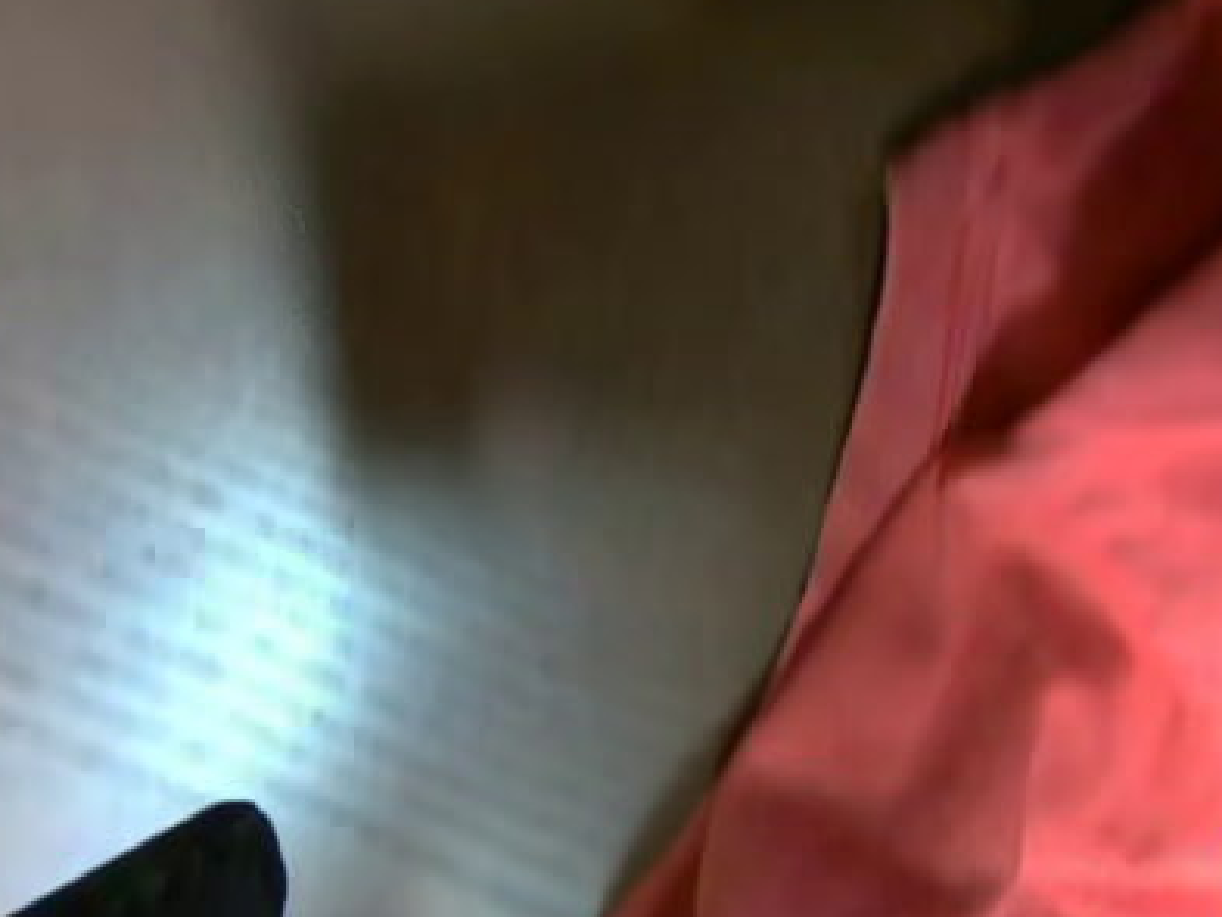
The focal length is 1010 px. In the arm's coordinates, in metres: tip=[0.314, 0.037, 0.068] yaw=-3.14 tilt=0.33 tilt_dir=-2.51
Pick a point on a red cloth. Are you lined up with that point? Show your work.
Red cloth: at (1220, 567)
Going straight down, the gripper lands at: (624, 569)
Gap right in the picture ~ 0.102 m
Gap up in the picture ~ -0.001 m
Picture right, in the arm's axes = (cos(yaw), sin(yaw)) = (cos(-3.14), sin(-3.14)) = (-1.000, -0.002)
Picture up, in the arm's axes = (-sin(yaw), cos(yaw)) = (0.002, -1.000)
Move = gap right * picture right + gap up * picture up = 0.102 * (-1.000, -0.002) + (-0.001) * (0.002, -1.000) = (-0.102, 0.001) m
Goal = tip + move = (0.314, 0.037) + (-0.102, 0.001) = (0.212, 0.038) m
Distance to move = sqrt((-0.102)**2 + 0.001**2) = 0.102 m
Lined up (within 0.02 m)? 0.102 >= 0.02, so no
